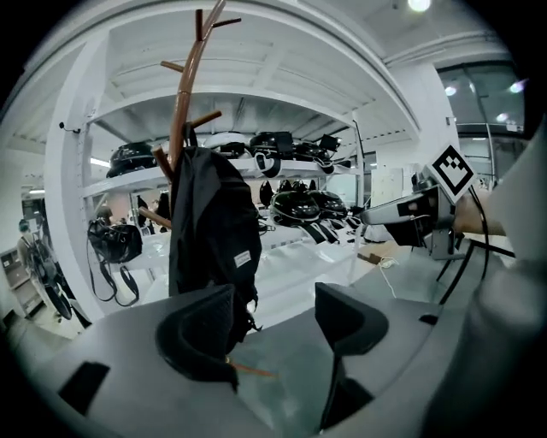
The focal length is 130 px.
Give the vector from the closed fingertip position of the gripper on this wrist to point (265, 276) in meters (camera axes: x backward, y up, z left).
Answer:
(-0.890, -0.417, 0.074)

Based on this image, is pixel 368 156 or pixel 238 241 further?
pixel 368 156

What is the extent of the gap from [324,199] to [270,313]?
0.982m

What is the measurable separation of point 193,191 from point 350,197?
499.7 centimetres

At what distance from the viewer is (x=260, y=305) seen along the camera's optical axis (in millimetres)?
789

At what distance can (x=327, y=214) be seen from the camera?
1.003 meters

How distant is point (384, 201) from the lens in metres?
2.785

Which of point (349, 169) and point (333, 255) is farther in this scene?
point (333, 255)

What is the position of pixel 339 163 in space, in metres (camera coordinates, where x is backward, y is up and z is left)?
(-0.846, 0.407, -0.486)

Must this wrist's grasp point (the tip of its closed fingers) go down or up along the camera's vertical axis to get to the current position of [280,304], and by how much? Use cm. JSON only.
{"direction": "down", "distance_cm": 54.5}

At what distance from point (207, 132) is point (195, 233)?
1156mm

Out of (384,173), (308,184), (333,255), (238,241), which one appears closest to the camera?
(238,241)

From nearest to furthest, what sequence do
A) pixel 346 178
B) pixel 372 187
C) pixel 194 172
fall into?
pixel 194 172 → pixel 372 187 → pixel 346 178

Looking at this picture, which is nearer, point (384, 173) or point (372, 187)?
point (384, 173)

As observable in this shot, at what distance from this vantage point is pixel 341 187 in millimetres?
4501

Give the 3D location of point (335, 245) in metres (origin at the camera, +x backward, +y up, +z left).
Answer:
(-1.361, -0.303, -0.700)

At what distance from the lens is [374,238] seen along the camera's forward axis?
2363 mm

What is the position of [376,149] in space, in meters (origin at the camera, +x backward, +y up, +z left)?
(-2.956, 2.080, -3.059)

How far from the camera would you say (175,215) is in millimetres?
219

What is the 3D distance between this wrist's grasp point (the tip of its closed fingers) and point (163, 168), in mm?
264

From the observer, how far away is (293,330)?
0.698 m

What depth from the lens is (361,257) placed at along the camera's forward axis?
6.515 feet

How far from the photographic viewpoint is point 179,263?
0.725 feet

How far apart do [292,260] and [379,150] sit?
4182 millimetres

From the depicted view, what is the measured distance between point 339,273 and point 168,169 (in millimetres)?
1617

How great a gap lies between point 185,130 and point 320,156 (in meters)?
0.836

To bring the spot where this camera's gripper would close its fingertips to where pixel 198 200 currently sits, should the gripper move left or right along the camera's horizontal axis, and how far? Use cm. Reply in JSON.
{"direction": "left", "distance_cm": 14.7}
